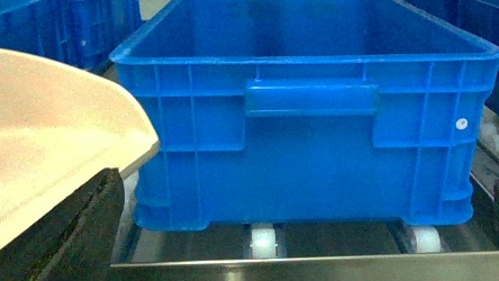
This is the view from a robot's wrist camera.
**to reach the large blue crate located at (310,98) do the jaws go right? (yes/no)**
yes

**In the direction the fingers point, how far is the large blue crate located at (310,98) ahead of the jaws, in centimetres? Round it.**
Still 22 centimetres.

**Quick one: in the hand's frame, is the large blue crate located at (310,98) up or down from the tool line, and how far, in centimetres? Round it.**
Move the gripper 11 centimetres down.

